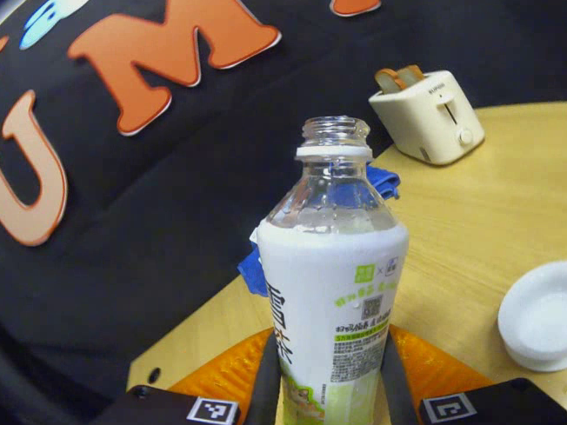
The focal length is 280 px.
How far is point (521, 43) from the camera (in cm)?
56.0
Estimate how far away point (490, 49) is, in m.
0.610
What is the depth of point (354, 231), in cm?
9.7
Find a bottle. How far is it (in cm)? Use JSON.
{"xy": [330, 235], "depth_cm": 9.6}
